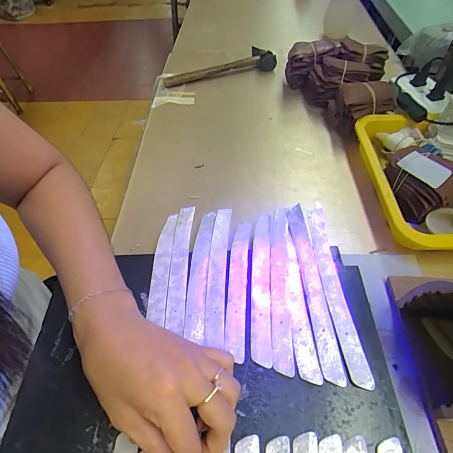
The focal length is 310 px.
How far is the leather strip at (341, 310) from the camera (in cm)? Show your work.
Edges: (310, 210), (365, 389)
Actual size parallel to the image plane: about 18.9 cm
Size in the image = sqrt((365 - 310)^2 + (389 - 210)^2) = 187 px
Distance from the camera = focal length * actual size / size in the image = 310 * 18.9 / 187 = 31.3 cm
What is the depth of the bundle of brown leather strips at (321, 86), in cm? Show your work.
Edges: (288, 86), (390, 86)
Actual size parallel to the image plane: about 18.7 cm
Size in the image = 390 - 288 = 102 px
Distance from the camera = focal length * actual size / size in the image = 310 * 18.7 / 102 = 56.8 cm
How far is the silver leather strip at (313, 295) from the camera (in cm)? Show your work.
Edges: (291, 207), (336, 385)
Actual size parallel to the image plane: about 18.6 cm
Size in the image = sqrt((336 - 291)^2 + (385 - 207)^2) = 184 px
Distance from the camera = focal length * actual size / size in the image = 310 * 18.6 / 184 = 31.3 cm
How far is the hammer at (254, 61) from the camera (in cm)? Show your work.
Edges: (162, 78), (277, 60)
Actual size parallel to the image plane: about 25.6 cm
Size in the image = sqrt((277 - 162)^2 + (78 - 60)^2) = 116 px
Distance from the camera = focal length * actual size / size in the image = 310 * 25.6 / 116 = 68.4 cm
